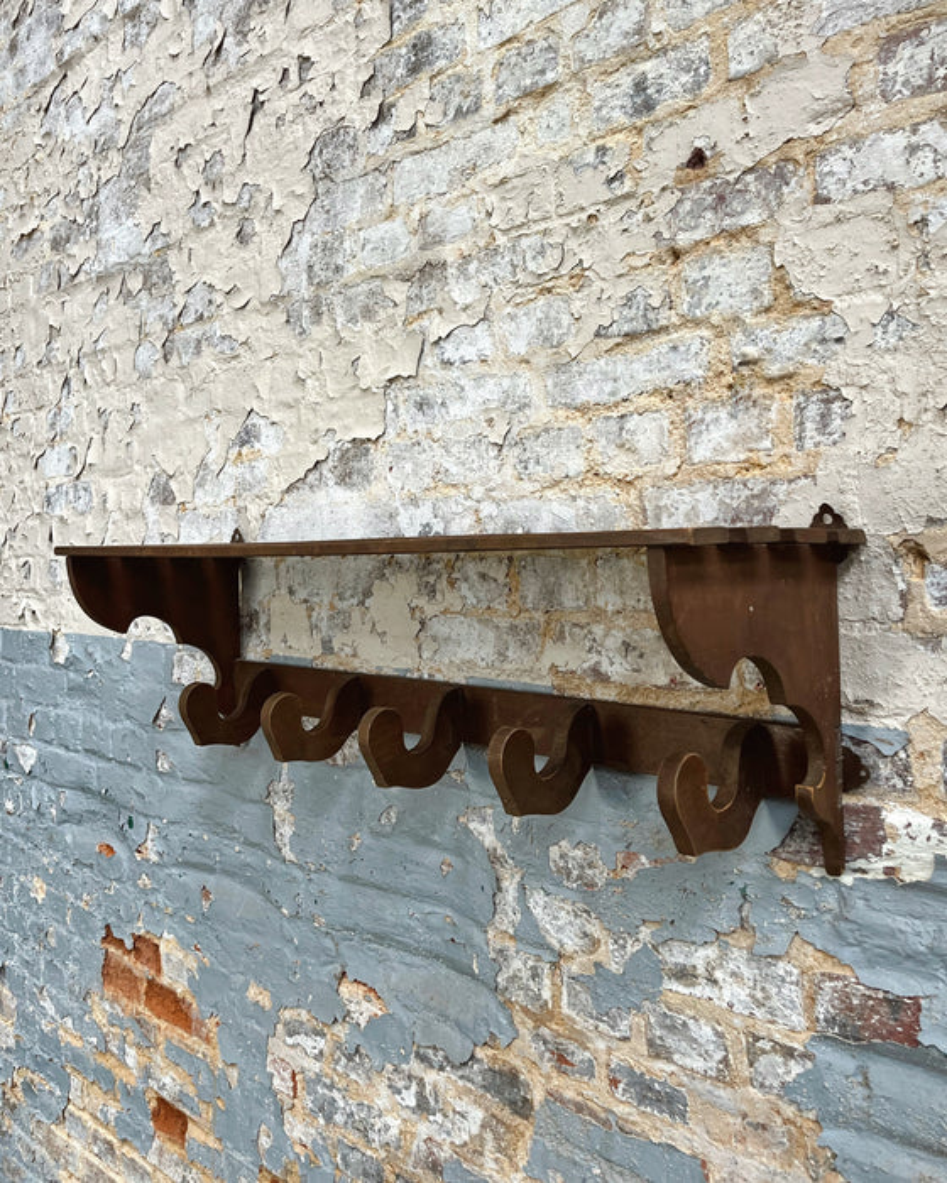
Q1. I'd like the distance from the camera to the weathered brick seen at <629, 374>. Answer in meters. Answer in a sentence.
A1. From where the picture was taken, the weathered brick seen at <629, 374> is about 1.719 m away.

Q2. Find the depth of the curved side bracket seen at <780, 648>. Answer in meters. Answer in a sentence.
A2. The depth of the curved side bracket seen at <780, 648> is 1.488 m.

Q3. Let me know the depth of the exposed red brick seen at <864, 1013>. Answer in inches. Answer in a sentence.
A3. The exposed red brick seen at <864, 1013> has a depth from the camera of 60.7 in.

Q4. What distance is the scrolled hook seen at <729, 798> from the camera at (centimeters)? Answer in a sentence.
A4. The range from the camera to the scrolled hook seen at <729, 798> is 156.3 cm.

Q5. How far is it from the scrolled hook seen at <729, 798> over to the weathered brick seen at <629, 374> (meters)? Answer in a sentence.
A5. The Euclidean distance from the scrolled hook seen at <729, 798> to the weathered brick seen at <629, 374> measures 0.492 m.

